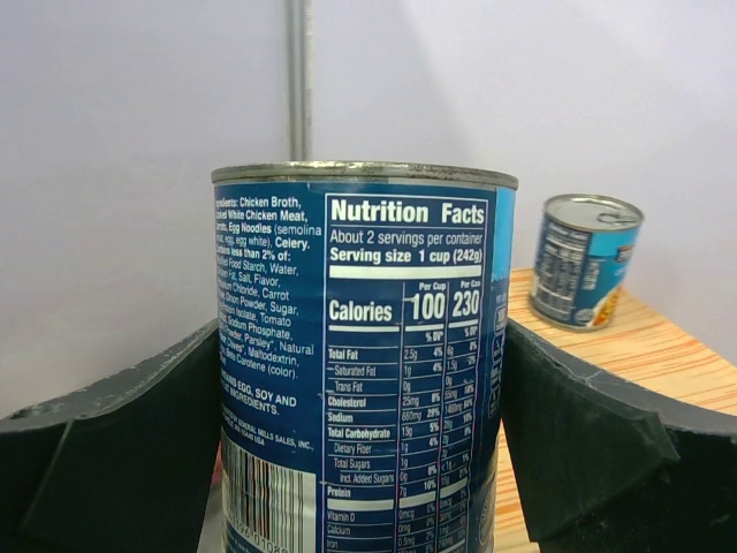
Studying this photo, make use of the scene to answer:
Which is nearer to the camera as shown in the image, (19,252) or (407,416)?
(407,416)

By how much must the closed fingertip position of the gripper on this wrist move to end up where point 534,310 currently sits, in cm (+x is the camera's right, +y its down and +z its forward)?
(17.2, 1.6, 30.9)

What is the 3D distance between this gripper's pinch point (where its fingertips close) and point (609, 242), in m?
0.320

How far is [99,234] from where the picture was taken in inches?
26.82

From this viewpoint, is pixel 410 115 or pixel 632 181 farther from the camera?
pixel 410 115

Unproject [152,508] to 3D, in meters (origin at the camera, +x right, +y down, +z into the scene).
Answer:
(-0.043, 0.046, 0.089)

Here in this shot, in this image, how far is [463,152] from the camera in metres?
0.669

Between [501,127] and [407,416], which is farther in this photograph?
[501,127]

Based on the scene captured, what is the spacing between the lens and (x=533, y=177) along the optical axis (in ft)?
1.995

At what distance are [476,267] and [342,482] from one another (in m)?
0.055

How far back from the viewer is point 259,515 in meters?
0.104

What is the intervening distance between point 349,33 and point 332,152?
0.208 m

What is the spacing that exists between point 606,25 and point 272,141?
580 millimetres

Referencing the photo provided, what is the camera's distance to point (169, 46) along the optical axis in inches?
26.32

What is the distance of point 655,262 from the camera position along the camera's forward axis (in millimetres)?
537

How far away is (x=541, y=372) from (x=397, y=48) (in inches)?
27.47

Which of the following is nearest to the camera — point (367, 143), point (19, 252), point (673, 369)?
point (673, 369)

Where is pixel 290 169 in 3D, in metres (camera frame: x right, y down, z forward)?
(-0.015, -0.021, 0.088)

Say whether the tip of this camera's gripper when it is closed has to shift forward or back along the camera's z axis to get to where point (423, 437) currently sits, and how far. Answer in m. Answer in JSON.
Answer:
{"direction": "back", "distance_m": 0.052}

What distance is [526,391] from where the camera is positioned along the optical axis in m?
0.114

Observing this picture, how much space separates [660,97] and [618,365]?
1.015ft

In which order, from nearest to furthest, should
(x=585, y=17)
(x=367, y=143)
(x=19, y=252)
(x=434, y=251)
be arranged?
1. (x=434, y=251)
2. (x=585, y=17)
3. (x=19, y=252)
4. (x=367, y=143)

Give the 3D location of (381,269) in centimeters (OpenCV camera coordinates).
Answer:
(0.3, -0.2, 8.9)

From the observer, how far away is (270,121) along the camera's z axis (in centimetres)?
84.4

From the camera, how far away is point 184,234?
78.9 cm

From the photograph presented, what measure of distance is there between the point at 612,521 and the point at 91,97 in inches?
29.28

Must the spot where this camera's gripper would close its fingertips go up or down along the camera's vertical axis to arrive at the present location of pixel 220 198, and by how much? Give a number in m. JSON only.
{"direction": "up", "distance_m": 0.035}
